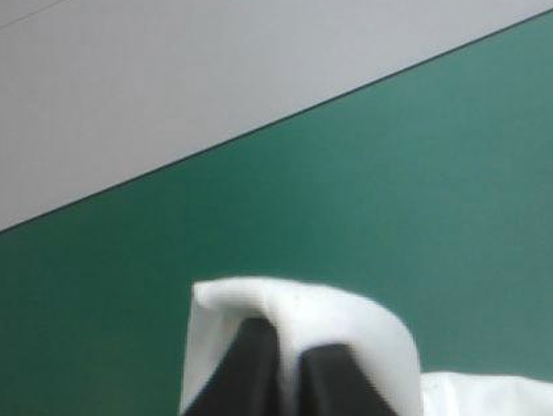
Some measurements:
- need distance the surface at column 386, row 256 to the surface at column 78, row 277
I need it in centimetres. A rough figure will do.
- roughly 15 cm
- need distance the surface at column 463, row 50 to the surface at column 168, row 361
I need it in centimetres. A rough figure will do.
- roughly 20 cm
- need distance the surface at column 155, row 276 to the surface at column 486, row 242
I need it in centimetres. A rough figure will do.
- roughly 15 cm
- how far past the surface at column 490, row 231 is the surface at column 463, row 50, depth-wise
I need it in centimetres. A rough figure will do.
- About 6 cm.
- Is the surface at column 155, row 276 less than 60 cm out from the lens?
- Yep.
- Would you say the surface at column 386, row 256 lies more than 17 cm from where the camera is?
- Yep.
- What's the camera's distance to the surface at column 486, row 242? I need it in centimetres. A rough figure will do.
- I'd say 26 cm.
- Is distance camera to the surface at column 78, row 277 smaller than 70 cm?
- Yep.
